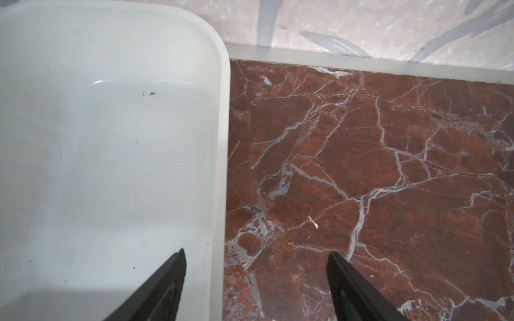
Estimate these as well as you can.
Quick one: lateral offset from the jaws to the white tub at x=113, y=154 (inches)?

Left: 5.1 inches.

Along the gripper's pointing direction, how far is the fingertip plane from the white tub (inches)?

About 3.4 inches.

